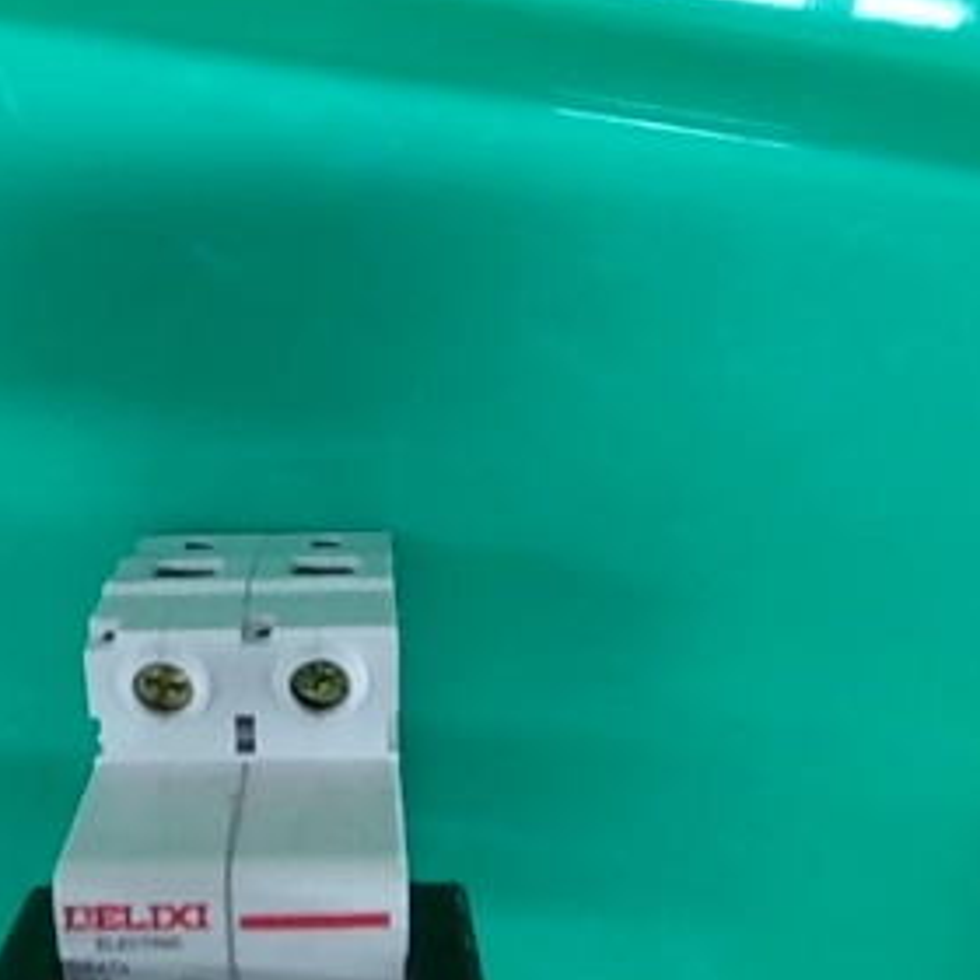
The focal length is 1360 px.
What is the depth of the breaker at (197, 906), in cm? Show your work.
True size ≈ 3.6 cm
Edges: (58, 908), (408, 903)
Size in the image = √((408 - 58)² + (908 - 903)²) = 350 px
Depth = focal length × true size / size in the image = 1360 × 3.6 / 350 = 14.0 cm
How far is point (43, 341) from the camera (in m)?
0.189
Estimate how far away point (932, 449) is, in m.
0.187
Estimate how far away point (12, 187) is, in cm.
18.4
